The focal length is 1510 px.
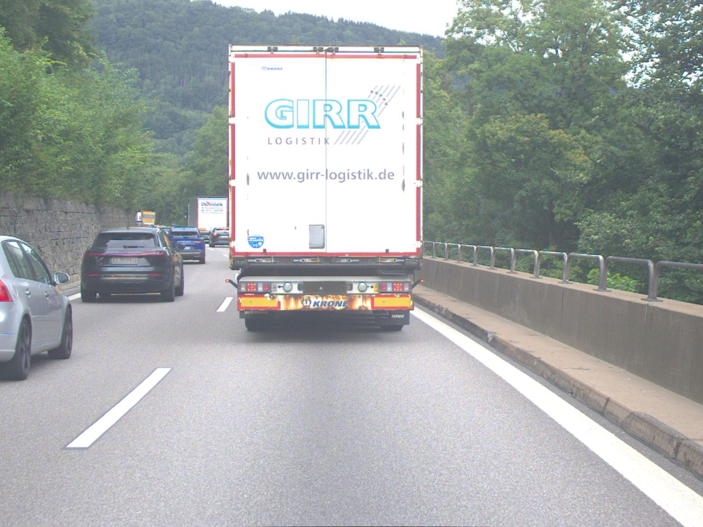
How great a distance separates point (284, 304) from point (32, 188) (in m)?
18.5

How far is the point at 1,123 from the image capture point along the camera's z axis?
32837 millimetres

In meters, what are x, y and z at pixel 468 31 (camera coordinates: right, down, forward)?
(4.57, -9.04, 58.97)

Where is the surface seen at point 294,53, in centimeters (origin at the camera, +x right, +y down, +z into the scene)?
(-72, -265, 1913)

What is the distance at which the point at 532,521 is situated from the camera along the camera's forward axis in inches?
310

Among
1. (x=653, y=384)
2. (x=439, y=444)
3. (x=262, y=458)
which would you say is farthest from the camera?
(x=653, y=384)

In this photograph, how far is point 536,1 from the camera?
58.6 meters

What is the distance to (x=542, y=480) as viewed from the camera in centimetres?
928

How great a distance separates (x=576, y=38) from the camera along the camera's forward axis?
54.3 m

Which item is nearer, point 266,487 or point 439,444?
point 266,487

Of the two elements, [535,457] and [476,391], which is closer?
[535,457]

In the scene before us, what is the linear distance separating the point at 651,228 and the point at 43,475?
2817 centimetres

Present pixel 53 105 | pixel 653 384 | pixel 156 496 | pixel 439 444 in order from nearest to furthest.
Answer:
pixel 156 496 → pixel 439 444 → pixel 653 384 → pixel 53 105

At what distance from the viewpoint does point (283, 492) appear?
878 cm

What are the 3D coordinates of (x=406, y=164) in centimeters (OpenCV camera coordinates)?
(70, -125, 1918)

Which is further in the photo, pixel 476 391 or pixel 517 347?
pixel 517 347

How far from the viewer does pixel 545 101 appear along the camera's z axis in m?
54.0

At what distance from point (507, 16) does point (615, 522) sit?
51.4 metres

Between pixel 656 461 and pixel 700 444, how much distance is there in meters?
0.39

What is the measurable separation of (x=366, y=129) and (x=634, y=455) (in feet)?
31.2

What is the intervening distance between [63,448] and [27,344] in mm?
4064

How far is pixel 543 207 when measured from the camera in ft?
195

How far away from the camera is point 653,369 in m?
14.0
